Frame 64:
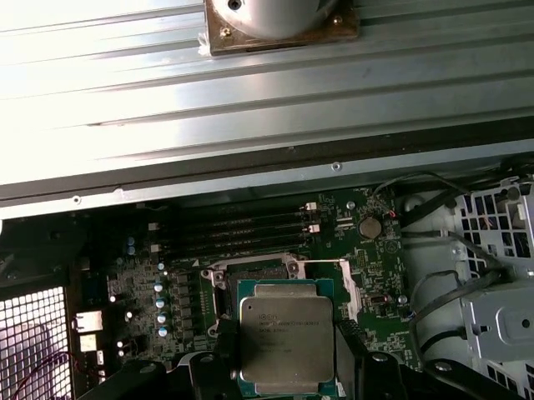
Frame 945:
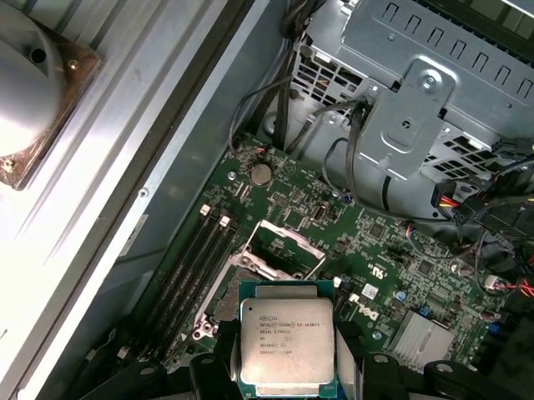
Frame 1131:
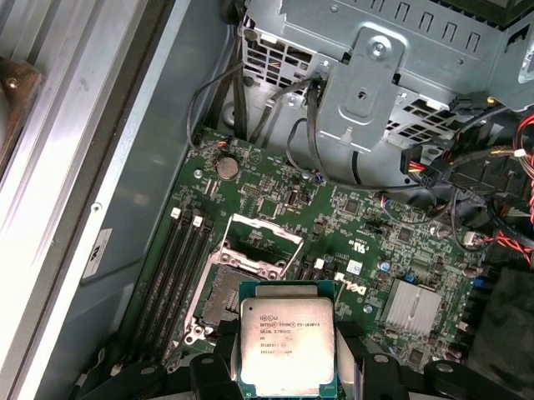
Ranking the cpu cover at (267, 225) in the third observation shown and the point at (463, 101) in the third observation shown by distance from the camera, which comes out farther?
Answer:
The cpu cover at (267, 225) in the third observation shown
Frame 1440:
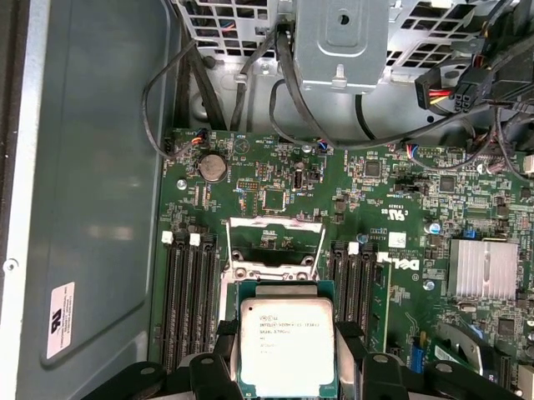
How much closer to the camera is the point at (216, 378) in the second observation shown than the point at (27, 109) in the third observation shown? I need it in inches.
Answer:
8.7 inches
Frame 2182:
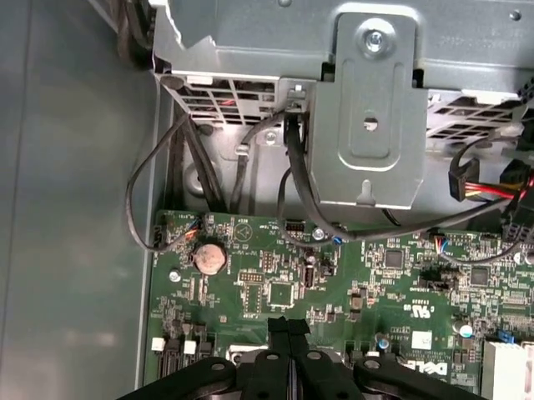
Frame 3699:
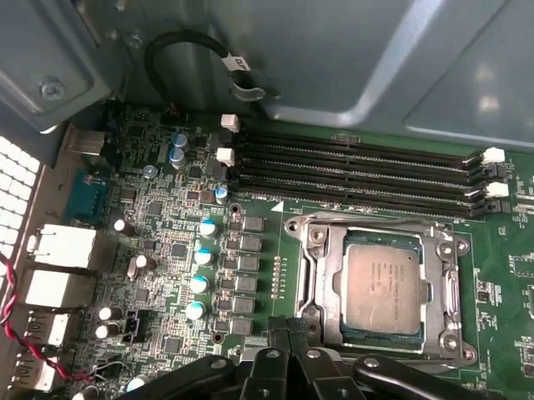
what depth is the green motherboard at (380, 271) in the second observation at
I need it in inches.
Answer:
12.4 inches
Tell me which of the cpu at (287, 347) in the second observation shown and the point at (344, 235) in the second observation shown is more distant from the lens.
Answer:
The point at (344, 235) in the second observation shown
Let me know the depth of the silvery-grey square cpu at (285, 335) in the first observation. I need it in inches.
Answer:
5.9 inches
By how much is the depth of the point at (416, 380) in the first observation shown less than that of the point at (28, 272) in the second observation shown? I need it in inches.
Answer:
9.1 inches
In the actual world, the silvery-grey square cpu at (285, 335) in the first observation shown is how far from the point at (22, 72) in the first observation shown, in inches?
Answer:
15.3 inches
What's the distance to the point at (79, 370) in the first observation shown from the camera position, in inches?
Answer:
11.2 inches
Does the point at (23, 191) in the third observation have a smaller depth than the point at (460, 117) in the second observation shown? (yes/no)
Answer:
No
